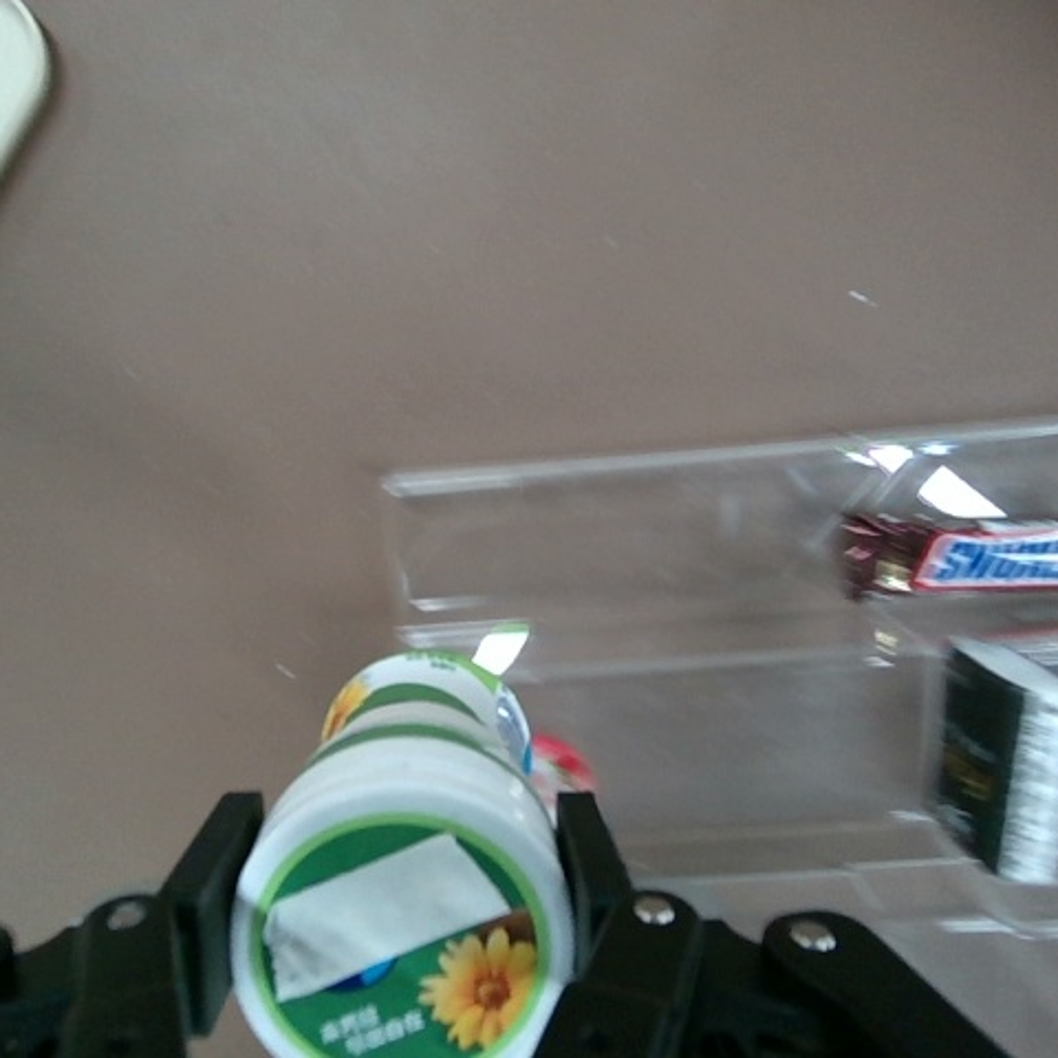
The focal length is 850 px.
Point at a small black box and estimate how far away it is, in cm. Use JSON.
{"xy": [1008, 754], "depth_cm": 29.9}
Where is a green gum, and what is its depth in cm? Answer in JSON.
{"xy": [404, 884], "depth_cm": 12.9}
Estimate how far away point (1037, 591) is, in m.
0.403
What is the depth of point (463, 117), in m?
0.408
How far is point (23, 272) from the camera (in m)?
0.432
